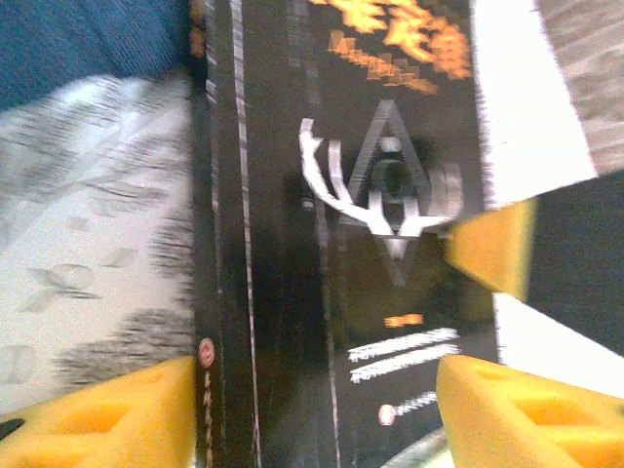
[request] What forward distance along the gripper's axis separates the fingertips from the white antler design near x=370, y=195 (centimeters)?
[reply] 5.6
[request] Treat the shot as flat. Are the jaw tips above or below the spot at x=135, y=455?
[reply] above
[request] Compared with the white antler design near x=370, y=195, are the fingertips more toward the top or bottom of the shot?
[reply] bottom
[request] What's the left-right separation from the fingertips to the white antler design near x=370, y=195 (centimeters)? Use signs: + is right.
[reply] 1.7
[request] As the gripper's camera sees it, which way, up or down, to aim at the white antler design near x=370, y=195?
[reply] up
